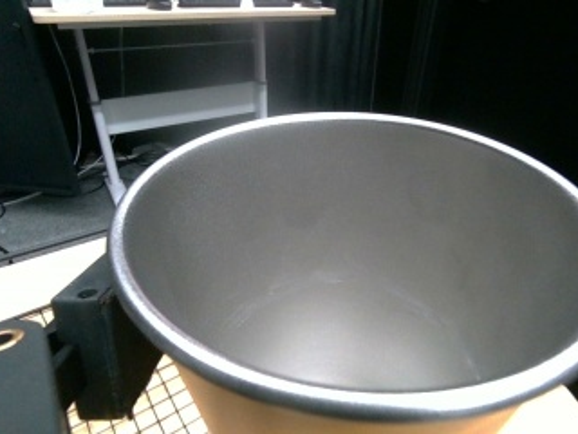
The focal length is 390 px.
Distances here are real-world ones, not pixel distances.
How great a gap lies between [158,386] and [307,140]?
259mm

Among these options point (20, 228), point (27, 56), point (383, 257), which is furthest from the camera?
point (20, 228)

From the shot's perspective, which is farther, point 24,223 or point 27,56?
point 24,223

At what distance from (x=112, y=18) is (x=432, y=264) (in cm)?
117.1

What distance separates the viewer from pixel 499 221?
0.08m

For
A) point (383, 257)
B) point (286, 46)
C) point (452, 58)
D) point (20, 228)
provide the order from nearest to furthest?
point (383, 257), point (452, 58), point (20, 228), point (286, 46)

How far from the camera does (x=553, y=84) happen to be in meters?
1.09

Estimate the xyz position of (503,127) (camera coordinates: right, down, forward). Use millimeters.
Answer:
(709, -296, 1269)

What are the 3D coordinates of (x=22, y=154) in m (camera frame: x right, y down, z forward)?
(-0.959, -0.225, 1.436)

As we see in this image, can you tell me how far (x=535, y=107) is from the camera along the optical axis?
1154 millimetres

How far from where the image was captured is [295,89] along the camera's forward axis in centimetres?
225.4

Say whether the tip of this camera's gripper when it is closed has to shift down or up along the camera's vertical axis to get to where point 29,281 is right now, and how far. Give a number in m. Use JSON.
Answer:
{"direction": "down", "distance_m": 0.053}

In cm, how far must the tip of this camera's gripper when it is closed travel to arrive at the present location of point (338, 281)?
1.2

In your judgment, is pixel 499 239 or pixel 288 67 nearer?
pixel 499 239

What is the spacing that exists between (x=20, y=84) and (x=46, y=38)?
0.879ft

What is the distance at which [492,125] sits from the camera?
1.30 m

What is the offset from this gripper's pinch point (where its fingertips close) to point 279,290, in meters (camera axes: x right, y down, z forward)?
(-0.016, 0.014, 0.001)

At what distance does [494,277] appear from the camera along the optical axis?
0.08 metres

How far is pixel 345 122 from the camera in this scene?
0.09m

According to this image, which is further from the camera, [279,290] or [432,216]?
[279,290]

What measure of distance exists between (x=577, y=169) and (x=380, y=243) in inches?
50.59

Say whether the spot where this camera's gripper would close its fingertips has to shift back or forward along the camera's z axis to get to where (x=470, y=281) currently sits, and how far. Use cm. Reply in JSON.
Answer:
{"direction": "back", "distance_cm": 2.4}

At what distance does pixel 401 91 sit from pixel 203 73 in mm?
963

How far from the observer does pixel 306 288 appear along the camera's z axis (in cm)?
11.8

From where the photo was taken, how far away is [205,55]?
1.87 metres

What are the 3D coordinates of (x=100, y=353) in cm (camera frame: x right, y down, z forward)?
(-3.3, 2.4, 6.9)

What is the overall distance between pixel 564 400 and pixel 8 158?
5.707ft
